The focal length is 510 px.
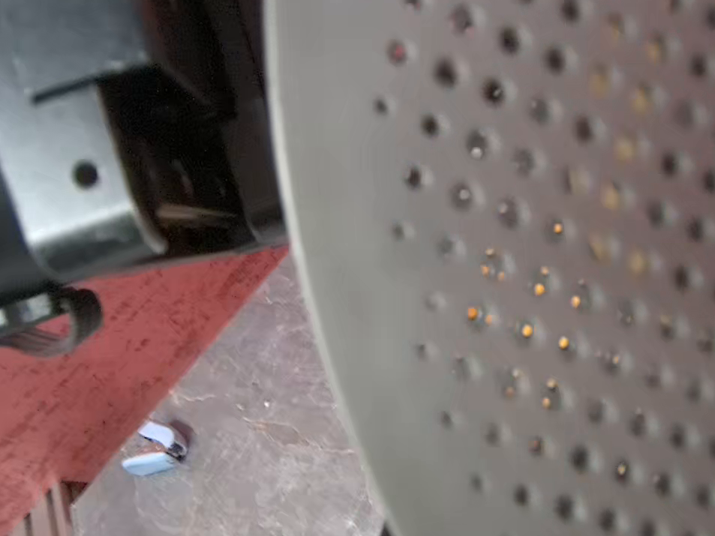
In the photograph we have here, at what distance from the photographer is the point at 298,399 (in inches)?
19.34

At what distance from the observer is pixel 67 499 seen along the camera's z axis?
0.626 metres

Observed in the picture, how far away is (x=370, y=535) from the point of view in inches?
14.45

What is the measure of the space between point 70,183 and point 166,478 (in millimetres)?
534

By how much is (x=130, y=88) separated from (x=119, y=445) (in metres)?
0.705

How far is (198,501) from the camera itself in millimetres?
488

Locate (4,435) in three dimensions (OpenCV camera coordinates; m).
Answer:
(-0.378, 0.169, 0.606)

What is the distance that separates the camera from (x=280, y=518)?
422mm

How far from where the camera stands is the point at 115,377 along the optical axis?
0.652 m

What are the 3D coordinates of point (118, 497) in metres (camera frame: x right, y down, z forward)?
(-0.241, 0.220, 0.561)

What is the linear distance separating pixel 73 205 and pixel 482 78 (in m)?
0.049

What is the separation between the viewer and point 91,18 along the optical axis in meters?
0.060

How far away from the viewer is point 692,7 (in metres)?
0.043

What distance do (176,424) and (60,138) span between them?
56.3 cm

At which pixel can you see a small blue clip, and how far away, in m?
(160, 449), 0.533 m
